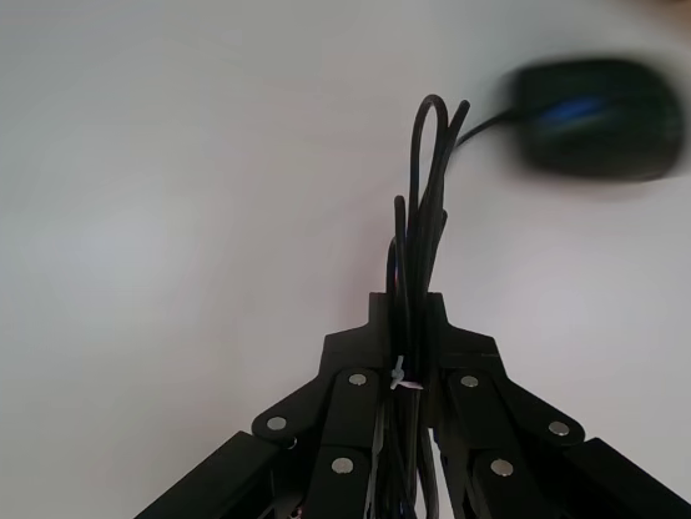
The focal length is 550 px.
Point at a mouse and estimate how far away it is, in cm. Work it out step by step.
Position in the image: (596, 119)
Edges: (590, 178), (596, 57)
Apparent span = √((596 - 590)² + (178 - 57)²) = 121 px
Physical span ≈ 5.5 cm
Depth = focal length × physical span / apparent span = 550 × 5.5 / 121 = 25.0 cm
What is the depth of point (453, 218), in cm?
24.9
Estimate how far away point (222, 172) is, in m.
0.220
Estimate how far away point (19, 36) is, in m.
0.201
